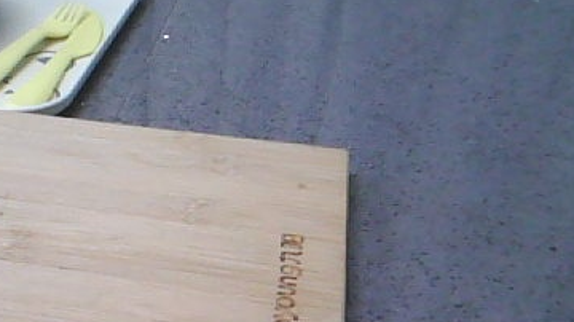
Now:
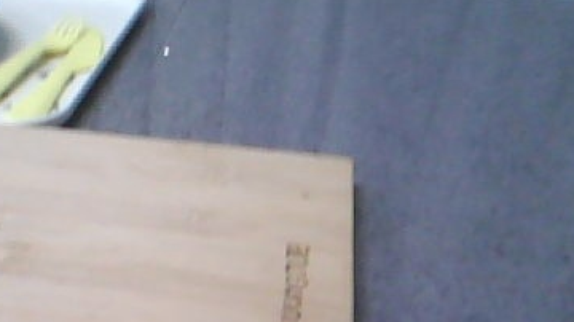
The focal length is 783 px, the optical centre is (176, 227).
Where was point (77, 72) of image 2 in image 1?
[77, 58]
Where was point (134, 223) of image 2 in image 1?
[135, 211]
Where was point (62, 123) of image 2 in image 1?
[63, 110]
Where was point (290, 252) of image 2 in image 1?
[286, 241]
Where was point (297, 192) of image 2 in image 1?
[293, 181]
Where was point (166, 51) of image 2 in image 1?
[165, 37]
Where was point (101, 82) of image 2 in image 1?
[102, 68]
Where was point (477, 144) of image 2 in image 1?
[470, 133]
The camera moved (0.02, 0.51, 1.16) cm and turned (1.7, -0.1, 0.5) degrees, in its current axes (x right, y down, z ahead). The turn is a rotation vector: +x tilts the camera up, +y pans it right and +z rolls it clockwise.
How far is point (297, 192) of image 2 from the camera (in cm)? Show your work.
Same point in image 1: (293, 181)
Lens distortion: small
With the camera's turn undone = (293, 181) rotated by (-1.7, 0.1, -0.5) degrees = (294, 203)
Shift in y = 203 − 192 = 11 px
Pixels from centre = 203 − 227 = -24 px
Depth = (focal length × move down − pixels from centre × move ahead) ÷ shift = (783 × 0.51 − (-24) × 1.16) ÷ 11 = (399.33 − (-27.84)) ÷ 11 = 427.17 ÷ 11 = 38.8 cm
